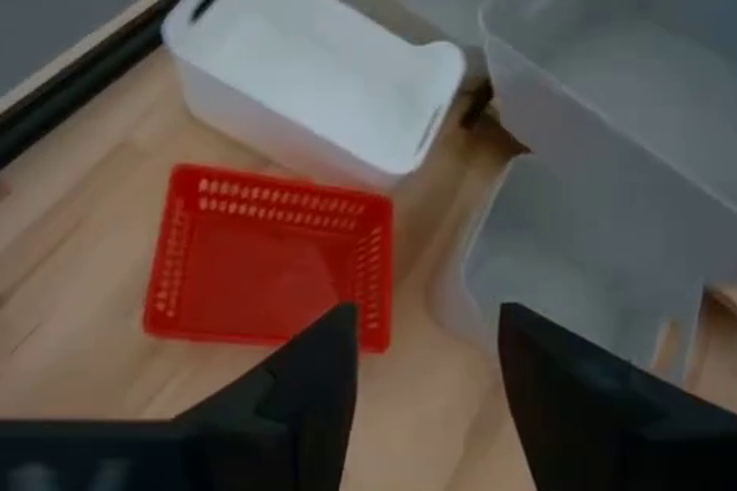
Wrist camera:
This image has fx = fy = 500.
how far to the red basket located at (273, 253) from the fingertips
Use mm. I estimate 292 mm.
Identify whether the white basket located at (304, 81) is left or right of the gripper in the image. Easy: left.
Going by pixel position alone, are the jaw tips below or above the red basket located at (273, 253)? The jaw tips appear below the red basket located at (273, 253) in the photo.
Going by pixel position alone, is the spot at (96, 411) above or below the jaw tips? In the picture, the spot at (96, 411) is below the jaw tips.
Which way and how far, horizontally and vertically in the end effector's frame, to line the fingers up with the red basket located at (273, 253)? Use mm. The gripper should go 102 mm left and 83 mm down.
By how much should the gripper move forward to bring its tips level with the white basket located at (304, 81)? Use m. Still 0.357 m.
